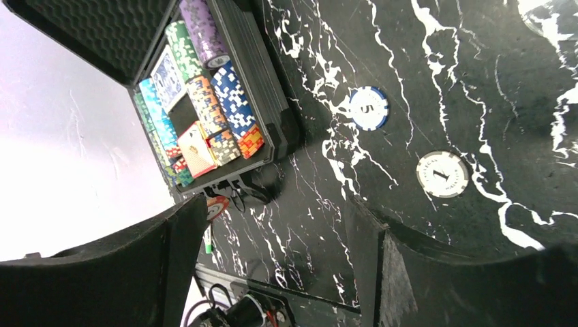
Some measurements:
Q: Check whether the white chip seen at (x=442, y=170) measures more than 92 millimetres from side to side. Reply YES or NO.
A: NO
Q: Please give distance of the white chip seen at (x=442, y=170) from the blue-rimmed chip seen at (x=368, y=101).
A: ~85 millimetres
Q: Tell me how far into the scene the white chip seen at (x=442, y=170) sits, measured from the camera.
A: ~236 millimetres
